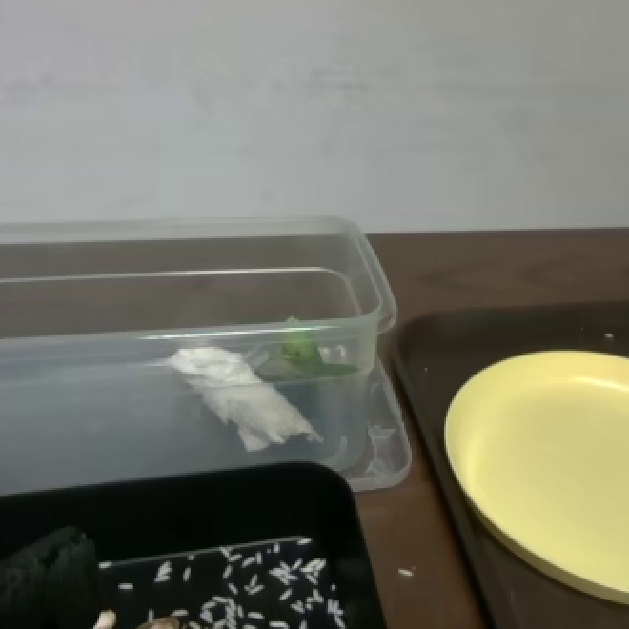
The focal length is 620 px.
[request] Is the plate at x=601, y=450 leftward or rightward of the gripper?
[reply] Right.
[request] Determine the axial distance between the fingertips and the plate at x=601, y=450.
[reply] 22.2 centimeters.
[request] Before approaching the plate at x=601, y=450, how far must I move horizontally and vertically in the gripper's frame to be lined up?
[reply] Right 13.1 centimeters / down 14.4 centimeters.
